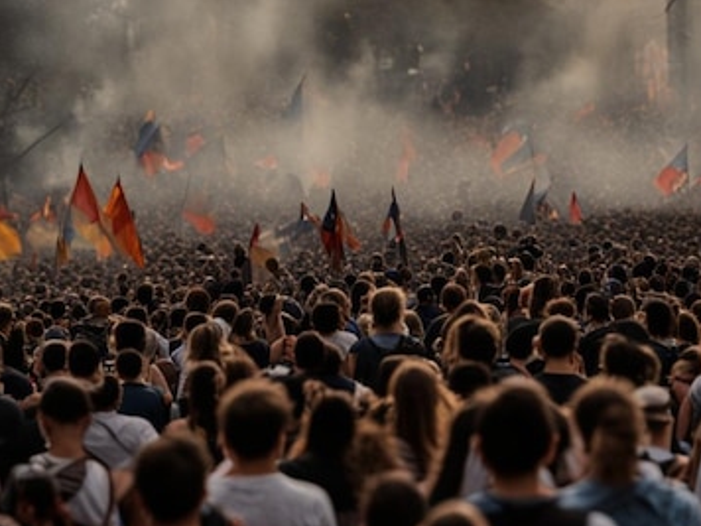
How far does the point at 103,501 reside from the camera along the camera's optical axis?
7686 mm

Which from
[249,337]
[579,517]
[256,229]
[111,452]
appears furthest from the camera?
[256,229]

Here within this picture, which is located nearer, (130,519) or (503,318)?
(130,519)

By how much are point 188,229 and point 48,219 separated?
21060 millimetres

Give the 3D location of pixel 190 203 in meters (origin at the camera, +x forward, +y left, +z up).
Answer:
(38.76, 2.76, 1.02)

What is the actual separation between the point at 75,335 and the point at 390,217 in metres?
15.2

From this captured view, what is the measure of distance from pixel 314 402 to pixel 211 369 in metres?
1.63

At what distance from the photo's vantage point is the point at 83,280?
2746 cm

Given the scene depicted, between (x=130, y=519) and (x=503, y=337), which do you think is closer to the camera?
(x=130, y=519)

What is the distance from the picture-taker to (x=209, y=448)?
959cm

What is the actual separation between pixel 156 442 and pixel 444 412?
2.11 m

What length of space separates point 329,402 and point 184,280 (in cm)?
1668

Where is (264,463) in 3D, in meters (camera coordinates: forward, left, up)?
(7.01, 0.27, -0.62)

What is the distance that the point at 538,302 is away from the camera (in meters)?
14.3

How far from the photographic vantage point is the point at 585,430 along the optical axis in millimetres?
7021

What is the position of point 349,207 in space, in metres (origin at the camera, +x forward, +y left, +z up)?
(73.35, 0.03, 1.79)

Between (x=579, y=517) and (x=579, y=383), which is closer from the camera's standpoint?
(x=579, y=517)

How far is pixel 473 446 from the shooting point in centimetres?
679

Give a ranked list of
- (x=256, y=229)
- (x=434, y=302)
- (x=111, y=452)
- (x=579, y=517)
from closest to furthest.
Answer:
(x=579, y=517) < (x=111, y=452) < (x=434, y=302) < (x=256, y=229)

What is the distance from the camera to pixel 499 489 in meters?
6.13

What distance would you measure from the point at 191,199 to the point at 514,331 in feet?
90.1

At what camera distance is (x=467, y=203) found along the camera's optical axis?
71.9m

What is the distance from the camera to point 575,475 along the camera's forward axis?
7.98m
